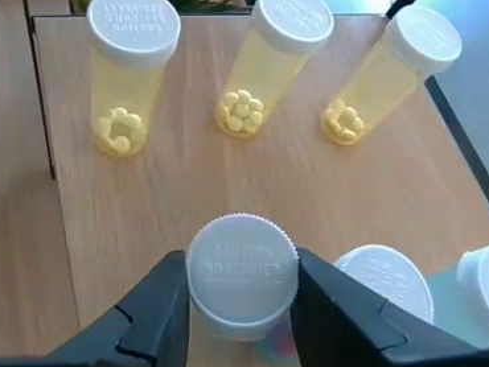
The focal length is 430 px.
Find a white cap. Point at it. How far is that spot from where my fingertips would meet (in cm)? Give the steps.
Where the fingertips would meet: pixel (242, 268), depth ≈ 10.9 cm
White cap: pixel (134, 17), depth ≈ 12.2 cm
Forward = object depth − fingertip depth = 12.2 − 10.9 = 1.3 cm
Right of the fingertips ≈ -3.0 cm
Down from the fingertips ≈ -6.9 cm
Distance = √(forward² + right² + down²) = √(1.3² + (-3.0)² + (-6.9)²) = 7.6 cm
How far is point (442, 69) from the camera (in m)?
0.15
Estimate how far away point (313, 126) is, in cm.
19.8
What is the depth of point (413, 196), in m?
0.20
